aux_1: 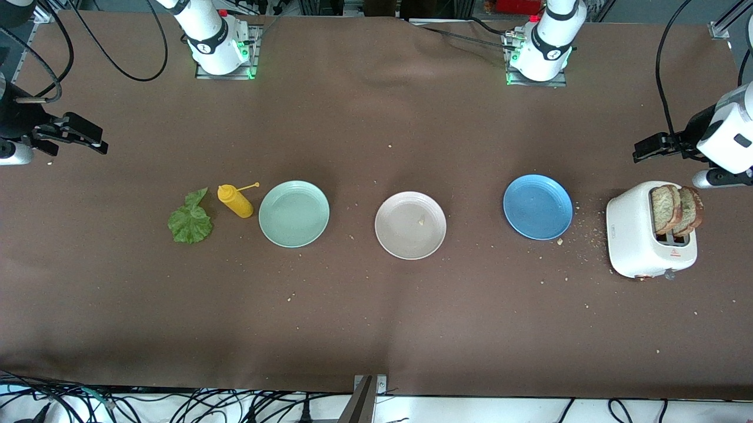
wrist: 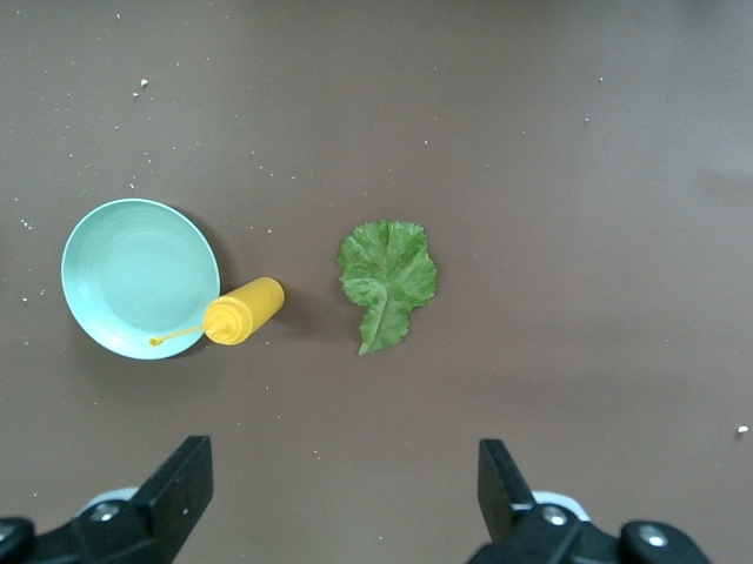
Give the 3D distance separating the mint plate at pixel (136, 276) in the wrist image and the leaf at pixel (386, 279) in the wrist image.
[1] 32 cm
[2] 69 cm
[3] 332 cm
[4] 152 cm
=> 1
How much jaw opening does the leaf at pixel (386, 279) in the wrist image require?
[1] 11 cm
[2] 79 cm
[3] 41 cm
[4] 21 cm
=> 1
